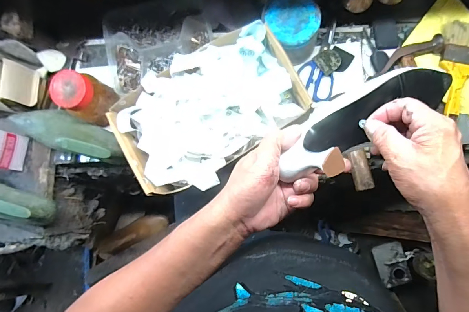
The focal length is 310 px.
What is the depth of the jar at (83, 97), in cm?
59.5
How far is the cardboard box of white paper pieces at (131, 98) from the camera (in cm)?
54.0
